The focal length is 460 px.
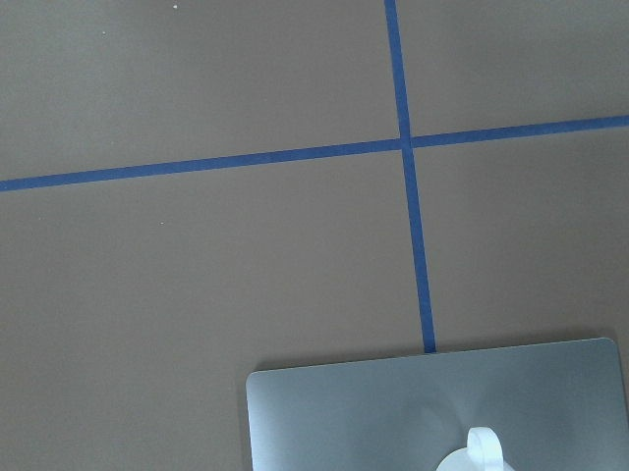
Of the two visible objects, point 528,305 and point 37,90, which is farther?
point 37,90

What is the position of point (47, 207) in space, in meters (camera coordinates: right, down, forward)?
(-0.243, -0.028, 0.416)

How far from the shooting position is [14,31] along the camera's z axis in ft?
1.42

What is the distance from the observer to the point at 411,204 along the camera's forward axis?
1.316 ft

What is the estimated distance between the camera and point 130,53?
42.4 cm

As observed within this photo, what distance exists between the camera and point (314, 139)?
409mm

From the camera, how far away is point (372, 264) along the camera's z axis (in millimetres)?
398

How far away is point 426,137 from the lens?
0.41 meters

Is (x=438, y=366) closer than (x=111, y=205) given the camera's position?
Yes

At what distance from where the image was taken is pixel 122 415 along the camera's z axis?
0.40 meters

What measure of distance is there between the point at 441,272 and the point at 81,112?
1.174 ft

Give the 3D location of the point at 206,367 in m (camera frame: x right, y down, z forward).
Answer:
(-0.094, 0.112, 0.397)

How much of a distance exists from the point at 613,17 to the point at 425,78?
178 millimetres

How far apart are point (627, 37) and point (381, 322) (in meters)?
0.34

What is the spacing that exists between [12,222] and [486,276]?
0.43 meters

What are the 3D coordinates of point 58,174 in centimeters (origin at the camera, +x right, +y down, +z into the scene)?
(-23.5, -5.9, 41.8)

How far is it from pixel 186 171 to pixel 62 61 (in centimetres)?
16.1

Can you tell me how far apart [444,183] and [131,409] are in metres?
0.34

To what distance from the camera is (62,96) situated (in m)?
0.42

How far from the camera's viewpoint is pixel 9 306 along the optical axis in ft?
1.34
